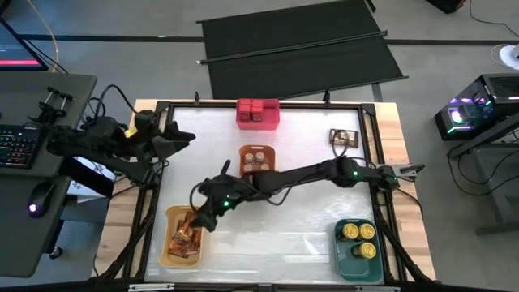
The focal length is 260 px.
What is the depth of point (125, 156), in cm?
64.8
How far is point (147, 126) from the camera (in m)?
0.611
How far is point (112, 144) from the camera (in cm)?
60.0
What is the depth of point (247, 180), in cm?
69.5
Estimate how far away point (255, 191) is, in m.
0.699
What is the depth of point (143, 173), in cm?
90.7
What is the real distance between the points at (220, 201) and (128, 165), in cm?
39.6
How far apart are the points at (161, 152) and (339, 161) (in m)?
0.490
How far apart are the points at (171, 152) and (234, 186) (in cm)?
17.3
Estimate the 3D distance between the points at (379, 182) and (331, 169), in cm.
30.7
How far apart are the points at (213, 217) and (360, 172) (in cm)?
45.2
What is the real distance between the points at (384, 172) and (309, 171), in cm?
35.6
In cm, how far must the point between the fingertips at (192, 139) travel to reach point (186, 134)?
2.9
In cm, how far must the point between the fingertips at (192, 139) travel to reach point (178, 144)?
3.9
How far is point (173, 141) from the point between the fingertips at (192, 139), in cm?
4.5
